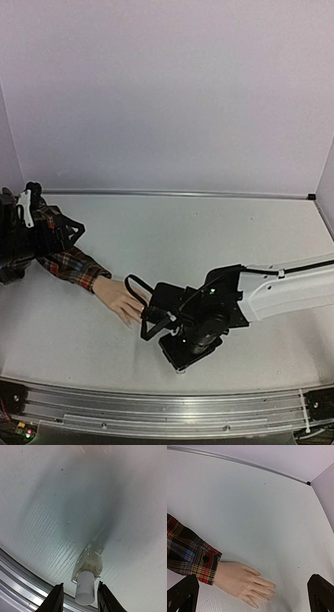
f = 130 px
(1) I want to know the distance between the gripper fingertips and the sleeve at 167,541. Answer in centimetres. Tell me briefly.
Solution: 22.3 cm, roughly.
